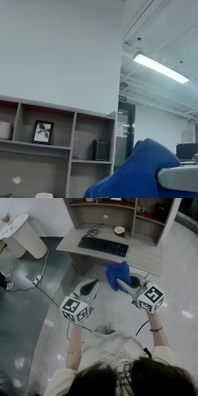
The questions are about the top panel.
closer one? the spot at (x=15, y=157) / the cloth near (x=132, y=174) The cloth near (x=132, y=174)
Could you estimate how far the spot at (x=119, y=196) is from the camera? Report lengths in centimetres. 12.2 centimetres
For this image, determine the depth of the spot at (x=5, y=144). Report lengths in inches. 26.5 inches
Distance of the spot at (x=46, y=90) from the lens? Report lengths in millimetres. 918 millimetres
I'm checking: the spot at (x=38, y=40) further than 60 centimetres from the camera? Yep
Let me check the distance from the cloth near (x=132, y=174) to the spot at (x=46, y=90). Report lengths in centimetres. 89.2 centimetres
